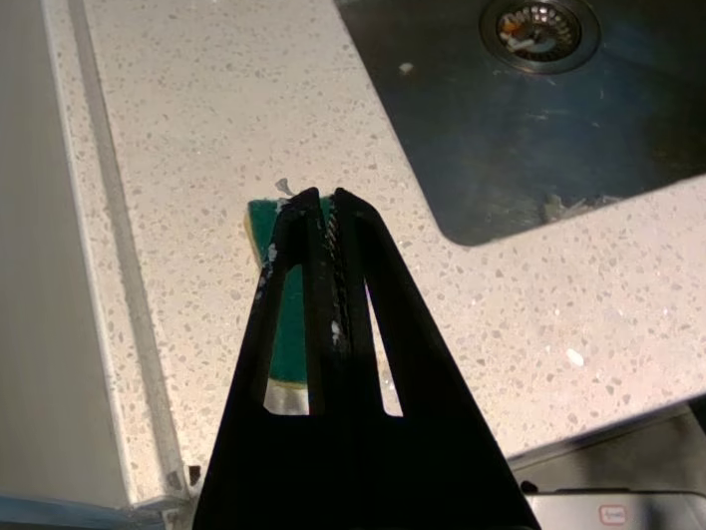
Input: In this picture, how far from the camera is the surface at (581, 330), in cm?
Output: 32cm.
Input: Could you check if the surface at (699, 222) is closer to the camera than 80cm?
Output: Yes.
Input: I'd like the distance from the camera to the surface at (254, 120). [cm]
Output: 36cm.
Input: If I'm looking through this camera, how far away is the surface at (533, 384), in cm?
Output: 31cm.
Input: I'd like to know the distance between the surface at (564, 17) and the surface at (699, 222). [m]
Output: 0.41m.
